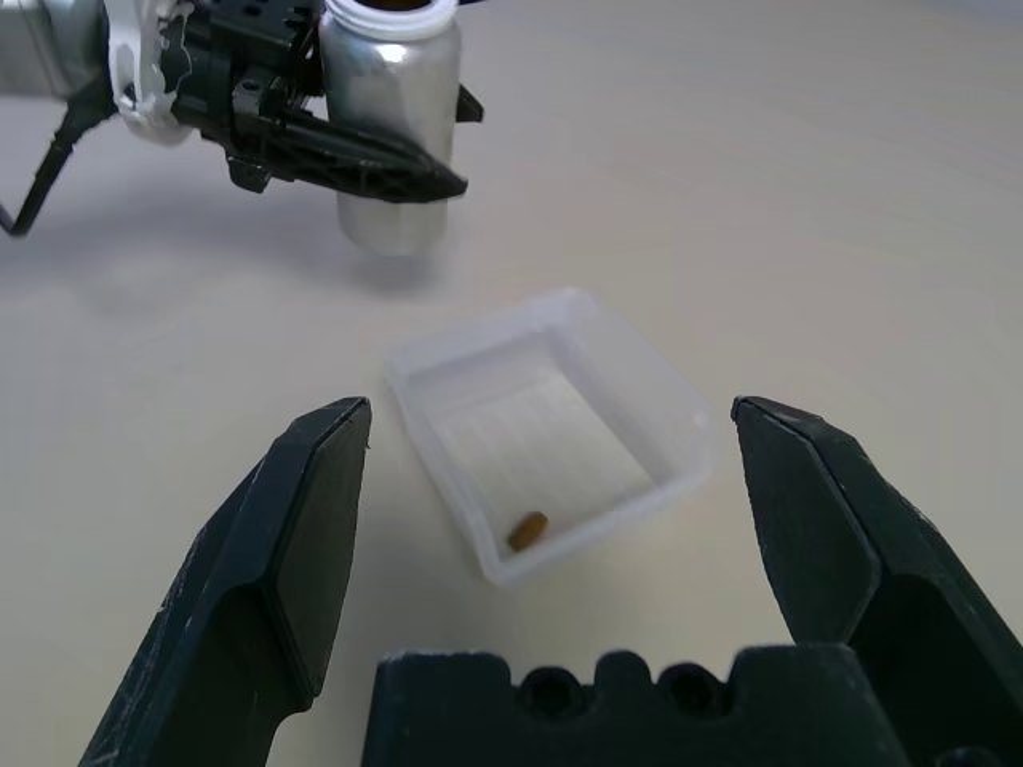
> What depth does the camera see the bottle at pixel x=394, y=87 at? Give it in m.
About 0.234 m from the camera.
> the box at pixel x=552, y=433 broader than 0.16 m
No.
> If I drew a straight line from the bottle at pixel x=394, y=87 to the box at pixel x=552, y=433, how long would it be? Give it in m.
That's roughly 0.155 m.
